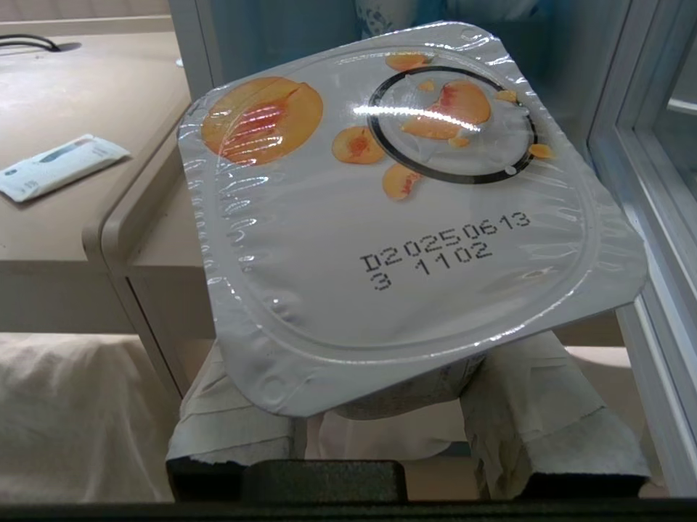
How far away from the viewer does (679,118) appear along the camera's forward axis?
36.6cm

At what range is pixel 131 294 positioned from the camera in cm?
40.8

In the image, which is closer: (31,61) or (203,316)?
(203,316)

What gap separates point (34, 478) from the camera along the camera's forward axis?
2.395ft

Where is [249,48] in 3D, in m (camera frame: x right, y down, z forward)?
(-0.098, -0.209, 0.459)

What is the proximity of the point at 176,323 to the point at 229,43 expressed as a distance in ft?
0.831

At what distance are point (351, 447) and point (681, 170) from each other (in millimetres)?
549

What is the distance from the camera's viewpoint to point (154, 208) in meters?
0.417

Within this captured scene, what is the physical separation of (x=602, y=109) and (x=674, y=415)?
26.1 cm

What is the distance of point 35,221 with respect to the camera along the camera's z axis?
1.373 ft

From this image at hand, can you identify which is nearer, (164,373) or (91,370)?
(164,373)

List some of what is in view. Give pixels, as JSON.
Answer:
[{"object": "cup", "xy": [407, 218]}]

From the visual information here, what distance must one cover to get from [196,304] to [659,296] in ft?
1.095

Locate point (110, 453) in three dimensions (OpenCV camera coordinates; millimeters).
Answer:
(-362, 293, 701)

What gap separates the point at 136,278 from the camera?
1.270ft

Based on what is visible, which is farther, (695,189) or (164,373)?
(164,373)

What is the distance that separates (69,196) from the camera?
1.474 feet

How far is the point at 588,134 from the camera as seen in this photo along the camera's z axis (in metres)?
0.403
